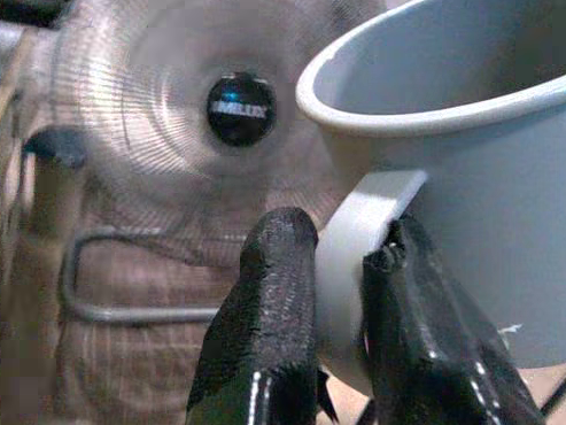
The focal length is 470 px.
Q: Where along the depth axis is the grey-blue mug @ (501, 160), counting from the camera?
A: 8.2 cm
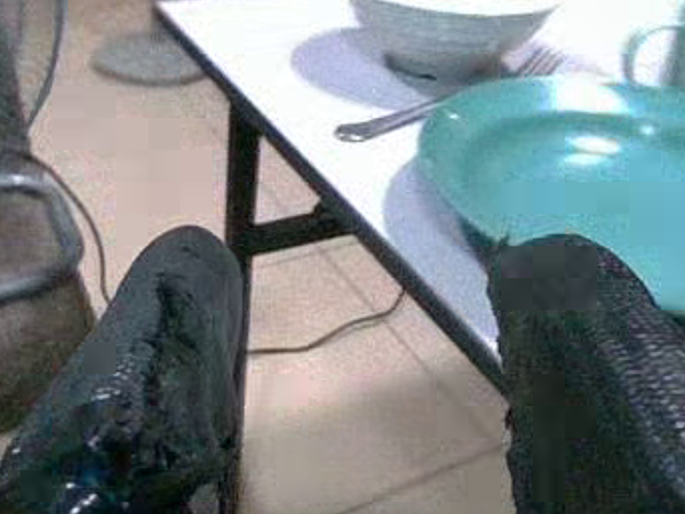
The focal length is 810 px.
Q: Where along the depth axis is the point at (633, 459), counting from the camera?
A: 6.3 cm
